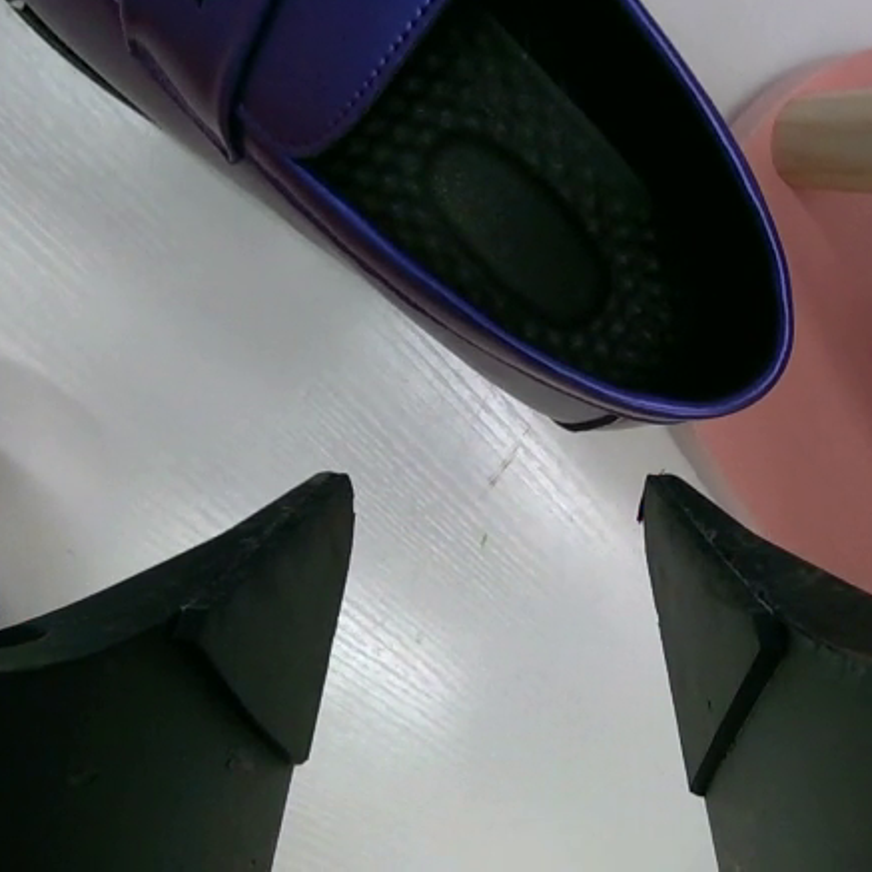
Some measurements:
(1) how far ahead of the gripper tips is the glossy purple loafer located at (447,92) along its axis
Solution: 11.2 cm
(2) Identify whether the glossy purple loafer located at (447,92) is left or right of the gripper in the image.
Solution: left
